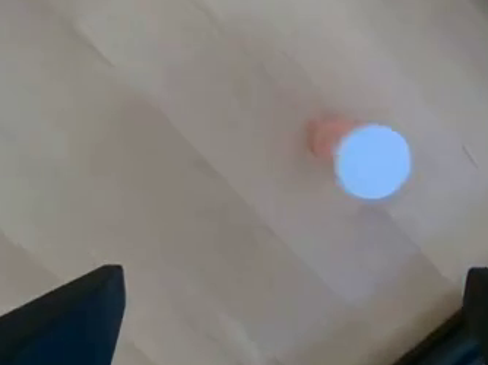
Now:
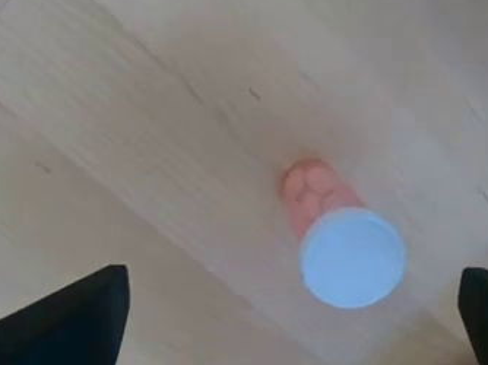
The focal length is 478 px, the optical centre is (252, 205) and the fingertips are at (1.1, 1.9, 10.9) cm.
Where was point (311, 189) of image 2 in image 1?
[336, 134]
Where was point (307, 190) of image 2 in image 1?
[332, 136]
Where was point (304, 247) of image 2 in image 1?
[335, 156]
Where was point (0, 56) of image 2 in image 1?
[110, 22]
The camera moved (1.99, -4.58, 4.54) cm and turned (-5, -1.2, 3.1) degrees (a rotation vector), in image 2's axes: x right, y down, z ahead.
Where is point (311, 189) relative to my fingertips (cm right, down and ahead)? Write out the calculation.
In image 1: (336, 134)
Lens distortion: small
Corrected for the turn = (336, 134) rotated by (5, 1.2, -3.1) degrees = (343, 86)
Shift in y = 86 - 189 = -103 px
Pixels from centre = 86 - 205 = -119 px
Depth = (focal length * move down - pixels from centre * move ahead) / shift = (478 * (-4.58) - (-119) * 4.54) / (-103) = (-2189.24 - (-540.26)) / (-103) = -1648.98 / (-103) = 16.0 cm
Right of the camera = (x - centre x) * depth / focal length = (311 - 252) * 16.0 / 478 = 2.0 cm
Down from the camera = (y - centre y) * depth / focal length = (189 - 205) * 16.0 / 478 = -0.5 cm
Offset = (right, down, depth) - fingertips = (2.0, -0.5, 16.0) - (1.1, 1.9, 10.9) = (0.9, -2.4, 5.1) cm
Would closing now pinch that exact spot? no
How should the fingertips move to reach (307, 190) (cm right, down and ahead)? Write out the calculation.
In image 1: (332, 136)
Lens distortion: small
Corrected for the turn = (332, 136) rotated by (5, 1.2, -3.1) degrees = (339, 88)
Shift in y = 88 - 190 = -102 px
Pixels from centre = 88 - 205 = -117 px
Depth = (focal length * move down - pixels from centre * move ahead) / shift = (478 * (-4.58) - (-117) * 4.54) / (-102) = (-2189.24 - (-531.18)) / (-102) = -1658.06 / (-102) = 16.3 cm
Right of the camera = (x - centre x) * depth / focal length = (307 - 252) * 16.3 / 478 = 1.9 cm
Down from the camera = (y - centre y) * depth / focal length = (190 - 205) * 16.3 / 478 = -0.5 cm
Offset = (right, down, depth) - fingertips = (1.9, -0.5, 16.3) - (1.1, 1.9, 10.9) = (0.8, -2.4, 5.4) cm
Would closing now pinch that exact spot? no
